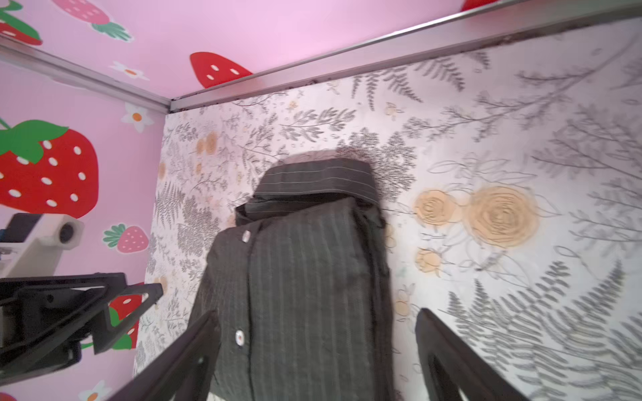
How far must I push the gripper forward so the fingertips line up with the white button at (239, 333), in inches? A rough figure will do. 3 in
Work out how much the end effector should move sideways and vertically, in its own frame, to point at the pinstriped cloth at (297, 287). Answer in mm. left 14 mm and down 62 mm
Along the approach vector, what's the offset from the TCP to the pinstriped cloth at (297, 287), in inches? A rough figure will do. 3 in
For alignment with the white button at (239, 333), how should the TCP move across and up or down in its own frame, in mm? left 69 mm and down 109 mm
